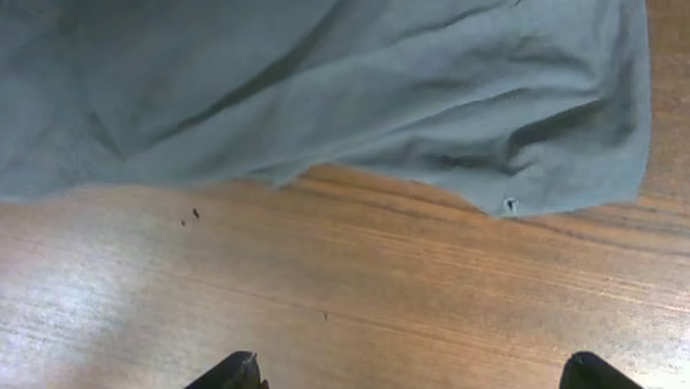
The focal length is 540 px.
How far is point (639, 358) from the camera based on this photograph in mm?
262

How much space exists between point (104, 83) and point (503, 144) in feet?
0.663

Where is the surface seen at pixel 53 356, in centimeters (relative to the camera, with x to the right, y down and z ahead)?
(-20.0, 11.3, 39.9)

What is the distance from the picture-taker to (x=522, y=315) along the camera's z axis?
0.918ft

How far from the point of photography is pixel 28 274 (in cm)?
39.4

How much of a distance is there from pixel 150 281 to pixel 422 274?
0.178 meters

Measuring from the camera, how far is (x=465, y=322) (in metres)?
0.291

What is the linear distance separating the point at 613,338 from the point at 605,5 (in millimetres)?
167

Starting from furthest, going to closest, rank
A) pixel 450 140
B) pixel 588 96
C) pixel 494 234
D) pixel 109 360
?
pixel 109 360
pixel 494 234
pixel 450 140
pixel 588 96

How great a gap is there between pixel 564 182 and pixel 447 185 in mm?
56

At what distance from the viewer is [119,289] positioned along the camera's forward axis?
369 millimetres

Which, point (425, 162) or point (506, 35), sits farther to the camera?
point (425, 162)

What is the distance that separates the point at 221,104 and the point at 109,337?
20.4 cm

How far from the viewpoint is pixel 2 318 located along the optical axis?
409 mm

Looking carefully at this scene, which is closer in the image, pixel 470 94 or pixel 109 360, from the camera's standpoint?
pixel 470 94

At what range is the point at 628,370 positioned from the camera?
265mm

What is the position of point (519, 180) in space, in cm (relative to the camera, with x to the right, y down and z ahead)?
(8.2, -0.7, 24.2)

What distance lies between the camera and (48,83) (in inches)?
11.61

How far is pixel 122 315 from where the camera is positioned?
1.220ft

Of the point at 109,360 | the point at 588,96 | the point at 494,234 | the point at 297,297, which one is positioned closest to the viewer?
the point at 588,96

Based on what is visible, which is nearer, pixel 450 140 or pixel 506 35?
pixel 506 35

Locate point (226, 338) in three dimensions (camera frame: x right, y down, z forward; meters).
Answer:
(-0.072, 0.090, 0.347)

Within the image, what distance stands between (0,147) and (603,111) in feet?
1.044
